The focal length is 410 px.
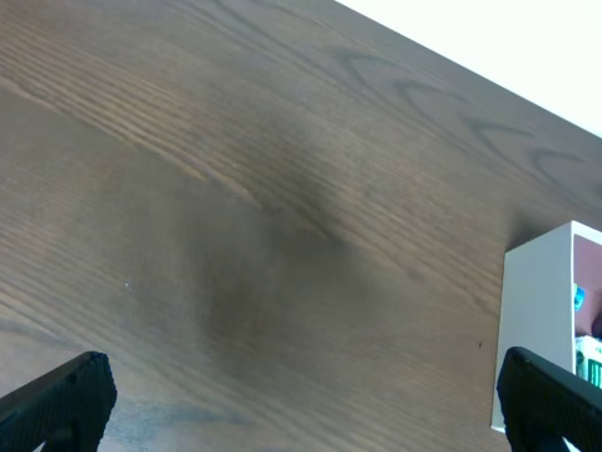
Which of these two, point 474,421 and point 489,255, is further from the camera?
point 489,255

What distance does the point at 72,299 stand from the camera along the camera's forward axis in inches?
12.89

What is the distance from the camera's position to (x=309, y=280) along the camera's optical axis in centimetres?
38.9

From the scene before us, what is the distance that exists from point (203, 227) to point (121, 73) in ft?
0.643

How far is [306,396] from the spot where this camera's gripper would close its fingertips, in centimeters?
27.5

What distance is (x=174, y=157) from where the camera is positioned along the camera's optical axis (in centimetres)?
40.3

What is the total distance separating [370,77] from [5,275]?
17.59 inches

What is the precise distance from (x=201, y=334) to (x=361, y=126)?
298 mm

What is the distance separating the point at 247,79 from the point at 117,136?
0.526 feet

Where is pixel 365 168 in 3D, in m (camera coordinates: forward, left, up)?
(0.460, -0.073, 0.064)

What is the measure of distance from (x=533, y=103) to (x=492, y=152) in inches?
5.43

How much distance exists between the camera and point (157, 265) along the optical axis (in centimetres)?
35.7

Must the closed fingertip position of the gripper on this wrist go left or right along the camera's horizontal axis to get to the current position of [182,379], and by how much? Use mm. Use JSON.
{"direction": "left", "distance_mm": 94}

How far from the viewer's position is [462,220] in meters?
0.467

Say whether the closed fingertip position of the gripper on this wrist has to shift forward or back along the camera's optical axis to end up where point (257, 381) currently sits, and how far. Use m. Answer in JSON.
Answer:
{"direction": "forward", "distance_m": 0.245}

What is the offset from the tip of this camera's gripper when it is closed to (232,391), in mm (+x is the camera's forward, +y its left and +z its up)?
(237, 54, -101)

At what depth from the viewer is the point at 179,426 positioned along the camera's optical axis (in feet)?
1.025

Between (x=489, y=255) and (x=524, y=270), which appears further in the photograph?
(x=489, y=255)

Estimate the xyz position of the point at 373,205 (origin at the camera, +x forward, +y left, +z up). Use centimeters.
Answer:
(44.3, -7.8, 2.2)

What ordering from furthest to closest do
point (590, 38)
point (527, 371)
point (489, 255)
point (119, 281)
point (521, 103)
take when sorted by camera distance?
point (521, 103) > point (590, 38) > point (489, 255) > point (119, 281) > point (527, 371)

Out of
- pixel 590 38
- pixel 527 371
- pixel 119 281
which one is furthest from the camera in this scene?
pixel 590 38

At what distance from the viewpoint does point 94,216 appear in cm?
35.9

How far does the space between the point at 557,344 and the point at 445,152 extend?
254mm

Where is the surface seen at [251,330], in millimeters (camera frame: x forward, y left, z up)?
(356, 43, -92)

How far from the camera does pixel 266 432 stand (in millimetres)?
327

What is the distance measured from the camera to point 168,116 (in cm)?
42.1

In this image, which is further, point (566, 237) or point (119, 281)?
point (566, 237)
